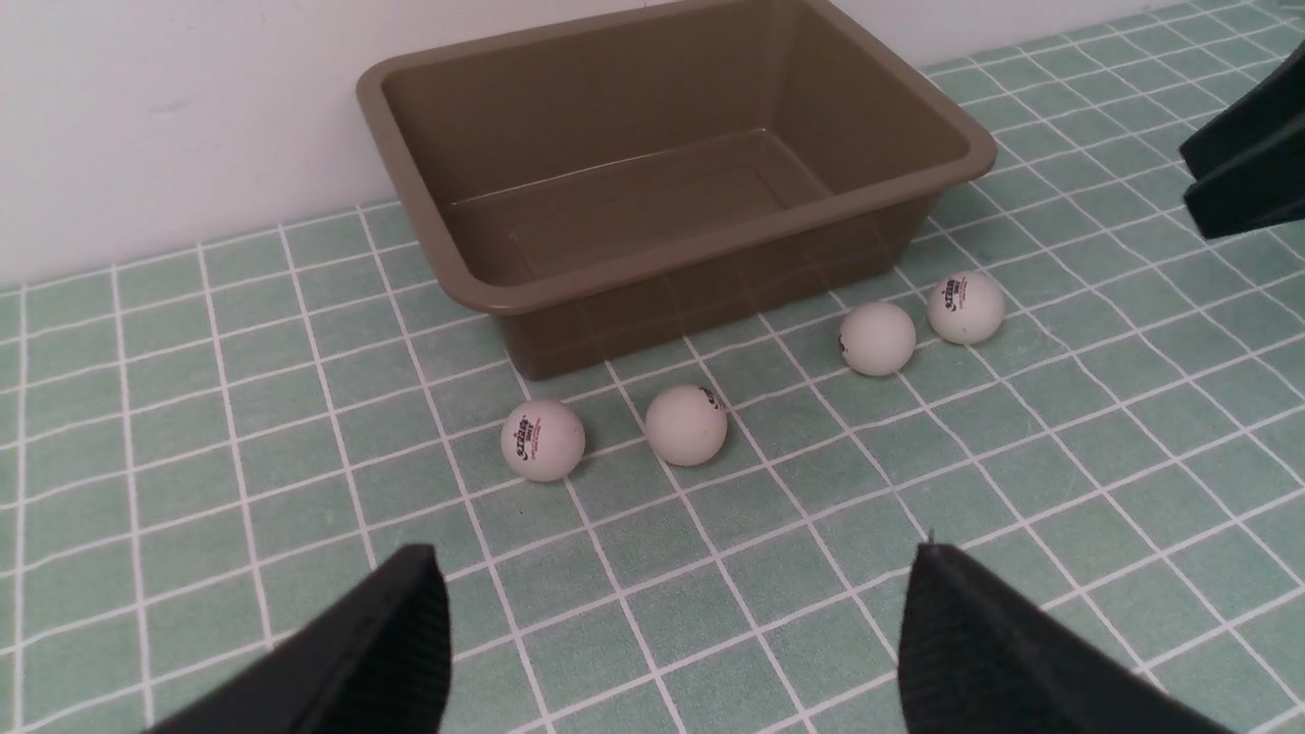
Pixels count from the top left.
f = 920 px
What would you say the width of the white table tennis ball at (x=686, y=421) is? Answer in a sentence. A grasp on the white table tennis ball at (x=686, y=421) requires a jaw opening of about 3.9 centimeters.
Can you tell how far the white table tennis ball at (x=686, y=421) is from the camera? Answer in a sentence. In camera coordinates, the white table tennis ball at (x=686, y=421) has a depth of 42.9 centimeters.
